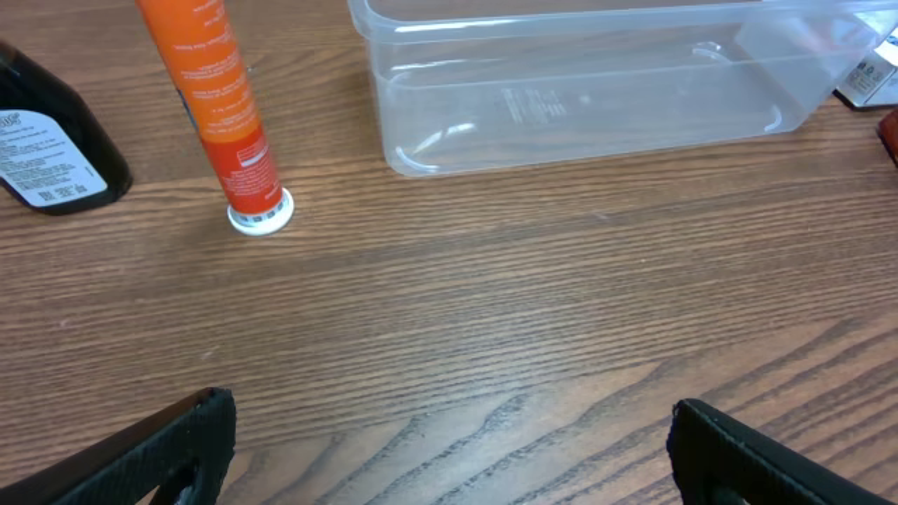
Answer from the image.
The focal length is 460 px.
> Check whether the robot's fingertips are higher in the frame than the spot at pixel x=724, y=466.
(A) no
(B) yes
B
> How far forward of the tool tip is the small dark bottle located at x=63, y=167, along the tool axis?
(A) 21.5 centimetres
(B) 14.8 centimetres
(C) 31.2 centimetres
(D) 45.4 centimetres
B
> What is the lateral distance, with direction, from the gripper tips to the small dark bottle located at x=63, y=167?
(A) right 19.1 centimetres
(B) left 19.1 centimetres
B
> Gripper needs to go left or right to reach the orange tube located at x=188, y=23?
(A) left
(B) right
A
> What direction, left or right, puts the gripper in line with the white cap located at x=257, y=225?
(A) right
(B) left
B
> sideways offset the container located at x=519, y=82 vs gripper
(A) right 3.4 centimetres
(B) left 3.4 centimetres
A
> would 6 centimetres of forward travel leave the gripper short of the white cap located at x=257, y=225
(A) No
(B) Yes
B
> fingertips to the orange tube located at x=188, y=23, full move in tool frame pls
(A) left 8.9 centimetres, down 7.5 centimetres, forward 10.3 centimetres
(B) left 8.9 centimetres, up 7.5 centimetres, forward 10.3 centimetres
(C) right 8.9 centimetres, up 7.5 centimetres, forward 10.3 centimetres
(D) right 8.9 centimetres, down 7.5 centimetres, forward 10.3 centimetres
B
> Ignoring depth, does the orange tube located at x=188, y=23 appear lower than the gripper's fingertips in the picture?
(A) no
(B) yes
A
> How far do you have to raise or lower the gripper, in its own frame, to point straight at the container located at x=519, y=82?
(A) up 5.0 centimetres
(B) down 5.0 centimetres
A
